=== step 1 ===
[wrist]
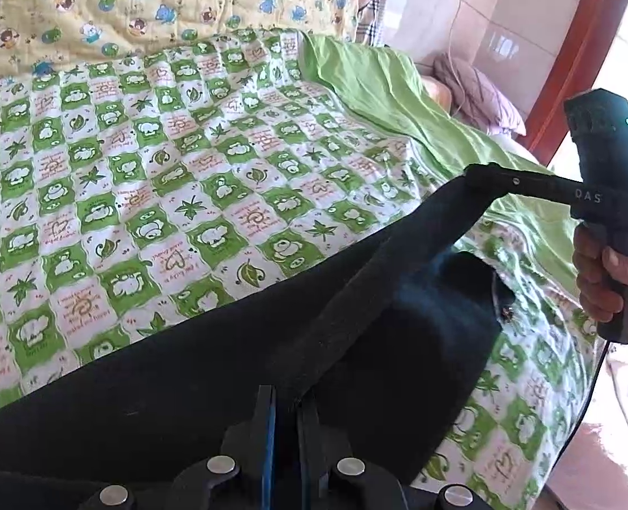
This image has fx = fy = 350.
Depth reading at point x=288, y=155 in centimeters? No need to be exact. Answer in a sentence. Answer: Looking through the camera, point x=288, y=155 is about 38 cm away.
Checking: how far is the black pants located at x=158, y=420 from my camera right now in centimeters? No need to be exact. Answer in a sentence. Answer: From the lens, the black pants located at x=158, y=420 are about 13 cm away.
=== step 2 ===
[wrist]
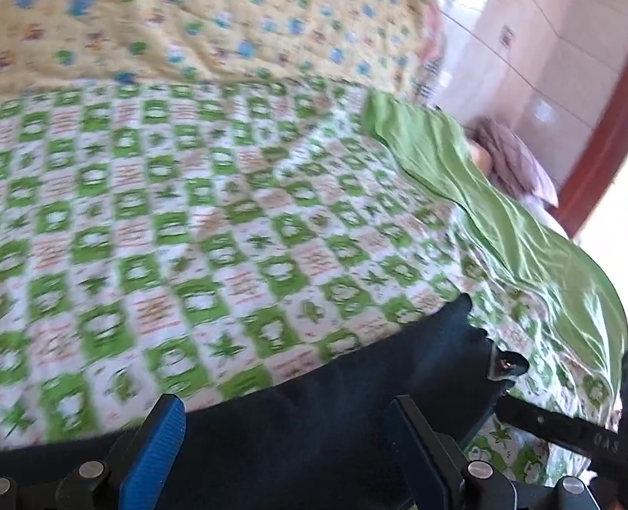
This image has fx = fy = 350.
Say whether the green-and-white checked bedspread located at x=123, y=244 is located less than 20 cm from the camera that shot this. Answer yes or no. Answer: No.
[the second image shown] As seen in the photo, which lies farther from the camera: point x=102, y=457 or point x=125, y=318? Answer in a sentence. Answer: Comparing point x=102, y=457 with point x=125, y=318, the object at greater depth is point x=125, y=318.
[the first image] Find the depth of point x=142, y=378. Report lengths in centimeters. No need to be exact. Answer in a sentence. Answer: Judging by eye, point x=142, y=378 is 15 cm from the camera.
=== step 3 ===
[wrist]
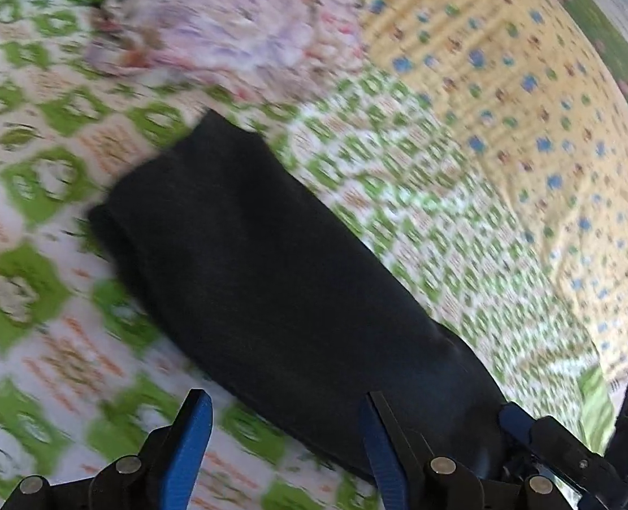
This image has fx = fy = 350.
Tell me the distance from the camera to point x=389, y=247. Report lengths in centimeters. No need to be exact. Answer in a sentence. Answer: Looking through the camera, point x=389, y=247 is about 34 cm away.
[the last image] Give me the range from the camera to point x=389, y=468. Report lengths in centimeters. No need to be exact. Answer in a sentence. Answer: The camera is separated from point x=389, y=468 by 8 cm.
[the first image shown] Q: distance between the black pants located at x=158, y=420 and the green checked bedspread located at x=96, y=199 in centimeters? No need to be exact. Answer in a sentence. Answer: A string stretched from the black pants located at x=158, y=420 to the green checked bedspread located at x=96, y=199 would measure 23 cm.
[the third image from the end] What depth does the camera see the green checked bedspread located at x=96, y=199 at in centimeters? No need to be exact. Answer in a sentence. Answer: Looking through the camera, the green checked bedspread located at x=96, y=199 is about 28 cm away.
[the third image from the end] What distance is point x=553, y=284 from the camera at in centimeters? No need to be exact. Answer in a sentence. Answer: The distance from the camera to point x=553, y=284 is 35 cm.
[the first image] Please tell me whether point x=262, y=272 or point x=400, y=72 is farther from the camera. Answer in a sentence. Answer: Comparing point x=262, y=272 with point x=400, y=72, the object at greater depth is point x=400, y=72.
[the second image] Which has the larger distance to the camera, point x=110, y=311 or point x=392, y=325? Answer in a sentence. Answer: Between point x=110, y=311 and point x=392, y=325, the one lying at greater depth is point x=392, y=325.
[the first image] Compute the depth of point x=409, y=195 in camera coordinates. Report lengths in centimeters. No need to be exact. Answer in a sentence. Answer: From where the picture was taken, point x=409, y=195 is about 39 cm away.
